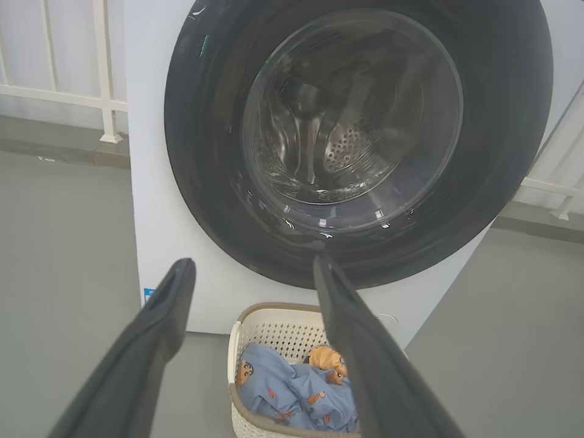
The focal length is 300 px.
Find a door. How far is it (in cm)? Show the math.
Position in the image: (202, 151)
Edge pixels: (166, 144), (538, 144)
Size in the image = 538 - 166 = 372 px
Actual size ~ 46.0 cm
Depth = focal length * actual size / size in the image = 300 * 46.0 / 372 = 37.1 cm
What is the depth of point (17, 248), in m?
0.710
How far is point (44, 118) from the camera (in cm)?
114.9
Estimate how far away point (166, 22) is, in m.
0.317
